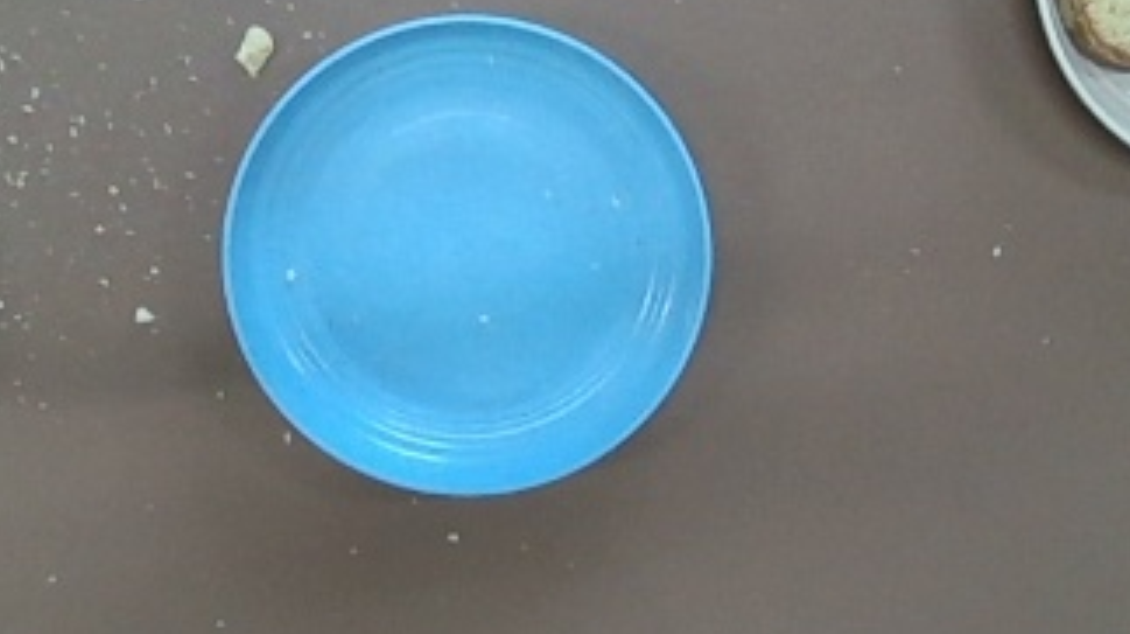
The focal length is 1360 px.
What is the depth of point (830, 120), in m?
0.57
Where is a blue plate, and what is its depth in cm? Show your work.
Position in the image: (470, 257)
Endpoints: (225, 253), (708, 253)
Span in pixels = 708 - 225 = 483 px
Physical span ≈ 19.7 cm
Distance from the camera = focal length × physical span / span in pixels = 1360 × 19.7 / 483 = 55.5 cm
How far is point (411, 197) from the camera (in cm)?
56.4
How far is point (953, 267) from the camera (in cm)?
58.0
